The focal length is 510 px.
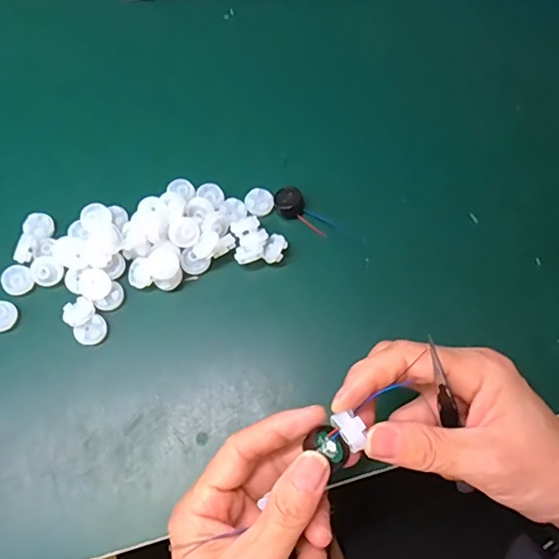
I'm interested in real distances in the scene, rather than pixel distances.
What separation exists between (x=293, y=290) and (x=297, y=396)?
7.4 cm

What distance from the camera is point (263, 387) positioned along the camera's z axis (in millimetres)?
338

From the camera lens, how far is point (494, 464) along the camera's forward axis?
0.738 ft

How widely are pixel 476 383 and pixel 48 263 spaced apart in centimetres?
28.8

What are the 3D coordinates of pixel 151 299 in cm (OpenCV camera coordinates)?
(-9.1, 1.4, 36.2)

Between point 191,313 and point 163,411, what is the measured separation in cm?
6.8

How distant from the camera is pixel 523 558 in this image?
278 millimetres

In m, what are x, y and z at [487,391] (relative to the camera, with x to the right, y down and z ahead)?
(0.097, 0.052, 0.239)

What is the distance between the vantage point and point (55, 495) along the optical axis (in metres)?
0.315

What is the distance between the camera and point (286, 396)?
1.099ft

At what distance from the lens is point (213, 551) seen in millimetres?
227

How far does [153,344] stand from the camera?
1.155 ft

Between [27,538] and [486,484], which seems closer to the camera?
[486,484]

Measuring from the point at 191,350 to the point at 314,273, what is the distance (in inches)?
4.02

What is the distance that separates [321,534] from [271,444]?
1.81 inches

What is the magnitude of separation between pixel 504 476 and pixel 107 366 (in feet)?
0.813

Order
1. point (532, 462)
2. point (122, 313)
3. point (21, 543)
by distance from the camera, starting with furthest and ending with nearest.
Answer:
point (122, 313) → point (21, 543) → point (532, 462)

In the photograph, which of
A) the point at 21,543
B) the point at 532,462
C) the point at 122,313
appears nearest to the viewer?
the point at 532,462

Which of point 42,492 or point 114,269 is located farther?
point 114,269

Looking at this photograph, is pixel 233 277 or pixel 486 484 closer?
pixel 486 484

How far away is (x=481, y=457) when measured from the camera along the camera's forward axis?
227mm

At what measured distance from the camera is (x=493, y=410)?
23.8cm

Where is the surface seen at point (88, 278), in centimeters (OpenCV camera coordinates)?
(-13.2, -0.1, 35.4)
